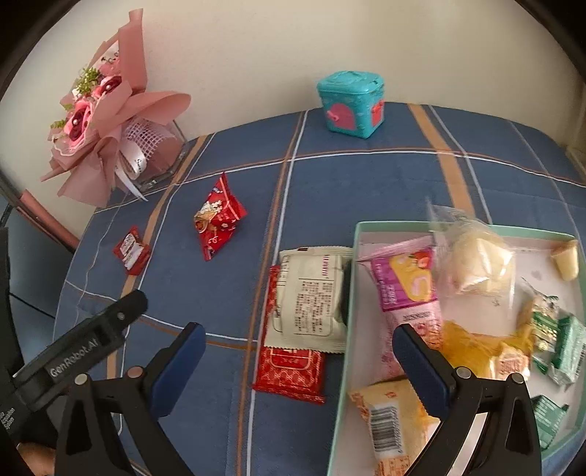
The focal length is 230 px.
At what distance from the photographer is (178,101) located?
0.734 feet

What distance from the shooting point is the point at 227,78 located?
0.307m

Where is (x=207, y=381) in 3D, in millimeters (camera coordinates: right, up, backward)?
(-85, -118, -180)

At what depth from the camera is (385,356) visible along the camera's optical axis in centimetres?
13.3

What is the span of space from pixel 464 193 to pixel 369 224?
0.453 ft

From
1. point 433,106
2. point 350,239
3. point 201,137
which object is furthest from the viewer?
point 201,137

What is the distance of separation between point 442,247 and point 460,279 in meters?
0.027

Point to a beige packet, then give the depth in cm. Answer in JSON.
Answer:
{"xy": [311, 297], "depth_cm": 16.6}

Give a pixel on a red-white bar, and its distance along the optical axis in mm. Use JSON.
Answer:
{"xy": [132, 253], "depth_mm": 262}

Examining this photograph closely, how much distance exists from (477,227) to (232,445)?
267mm

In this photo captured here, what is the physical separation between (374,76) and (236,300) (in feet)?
1.098

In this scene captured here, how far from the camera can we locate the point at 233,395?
0.168 meters

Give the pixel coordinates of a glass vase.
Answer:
(177, 160)

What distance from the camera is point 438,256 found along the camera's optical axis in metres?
0.134

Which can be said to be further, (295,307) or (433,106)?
(433,106)

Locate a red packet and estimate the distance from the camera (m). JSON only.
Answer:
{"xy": [289, 374], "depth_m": 0.158}

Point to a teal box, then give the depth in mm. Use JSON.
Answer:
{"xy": [352, 104], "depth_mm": 234}

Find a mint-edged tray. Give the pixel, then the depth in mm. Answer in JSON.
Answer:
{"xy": [354, 278], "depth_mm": 163}

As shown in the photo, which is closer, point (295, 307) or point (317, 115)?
point (295, 307)

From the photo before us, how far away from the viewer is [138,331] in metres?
0.226

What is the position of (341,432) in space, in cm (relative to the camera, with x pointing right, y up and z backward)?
(3.3, -13.0, -12.9)

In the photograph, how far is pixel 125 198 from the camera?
0.412 meters

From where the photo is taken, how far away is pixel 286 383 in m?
0.154
